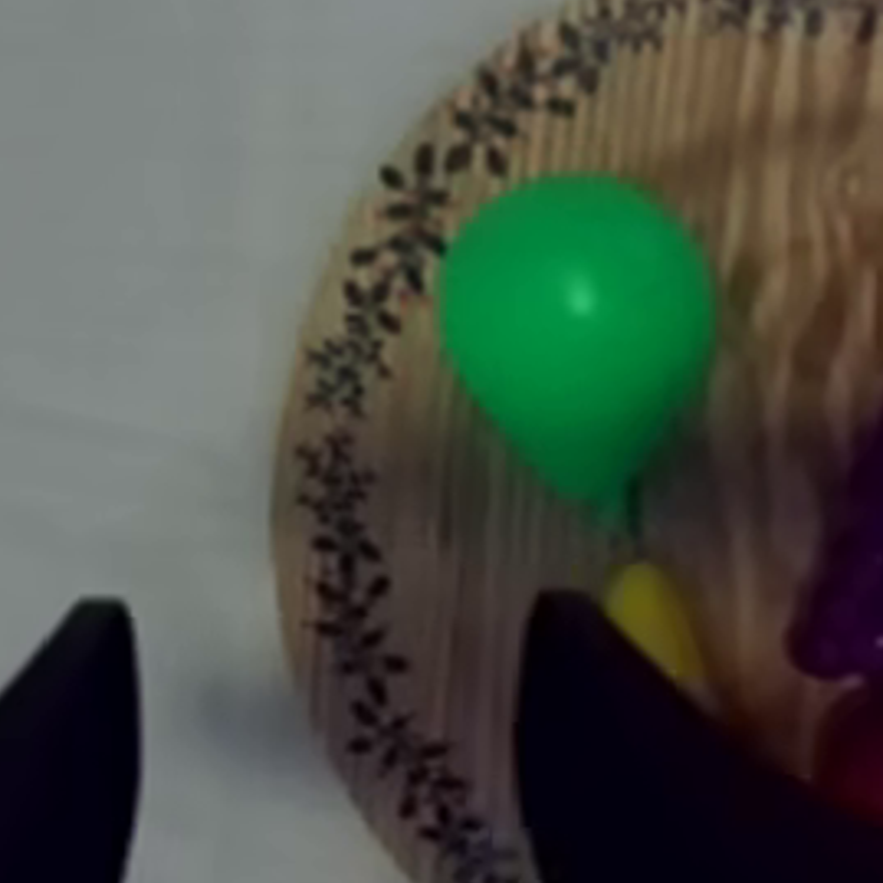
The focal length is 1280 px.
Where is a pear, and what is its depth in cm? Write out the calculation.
Pixel: (582, 329)
Endpoints: (458, 236), (691, 407)
Size in pixels = √((691 - 458)² + (407 - 236)²) = 289 px
Actual size ≈ 7.5 cm
Distance from the camera = focal length · actual size / size in pixels = 1280 · 7.5 / 289 = 33.2 cm
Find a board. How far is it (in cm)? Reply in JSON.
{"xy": [812, 136], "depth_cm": 33.3}
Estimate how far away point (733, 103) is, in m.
0.340
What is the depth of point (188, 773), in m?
0.413
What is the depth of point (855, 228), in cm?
33.2
